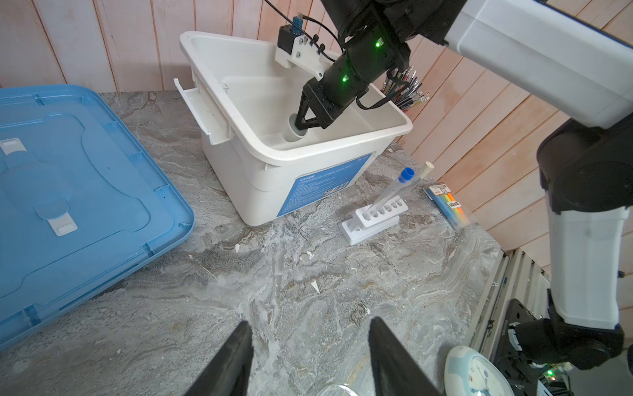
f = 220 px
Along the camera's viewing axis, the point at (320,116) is 0.34 m out.
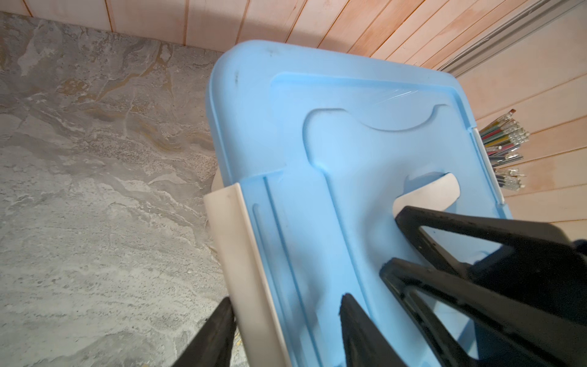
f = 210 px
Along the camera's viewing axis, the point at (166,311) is 0.21 m out.
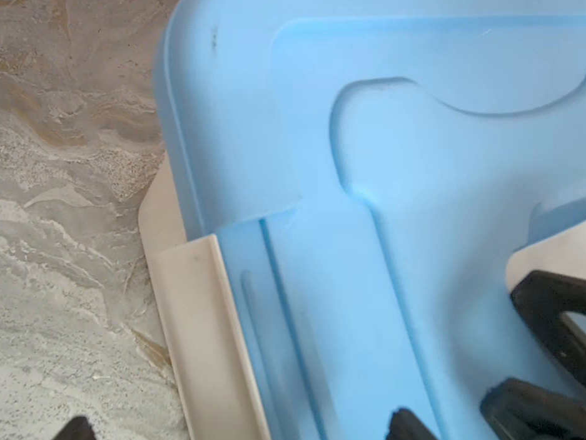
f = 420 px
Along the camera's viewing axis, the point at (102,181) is 0.26 m out.
